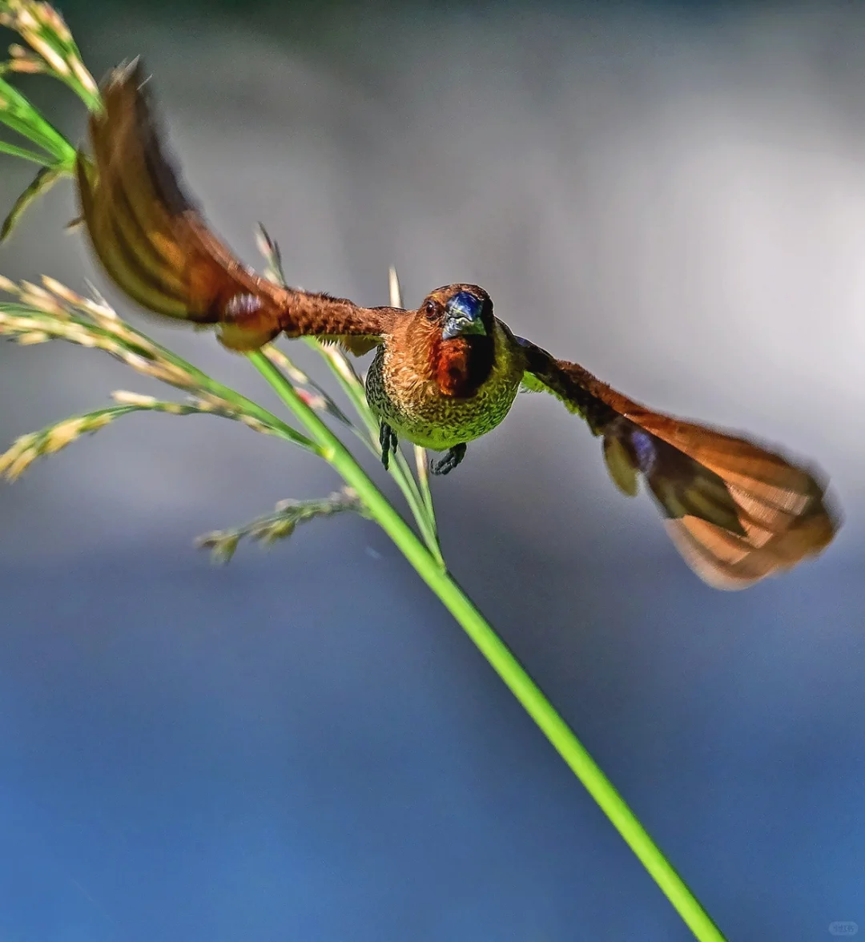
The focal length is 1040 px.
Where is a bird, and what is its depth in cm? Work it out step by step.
Location: (438, 359)
Edges: (76, 178), (822, 545)
Apparent size = sqrt((822 - 76)**2 + (545 - 178)**2) = 831 px
Physical size ~ 14.2 cm
Distance = focal length * physical size / apparent size = 1040 * 14.2 / 831 = 17.8 cm
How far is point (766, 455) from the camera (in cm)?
17.1
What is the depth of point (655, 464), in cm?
19.2
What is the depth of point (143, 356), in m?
0.24
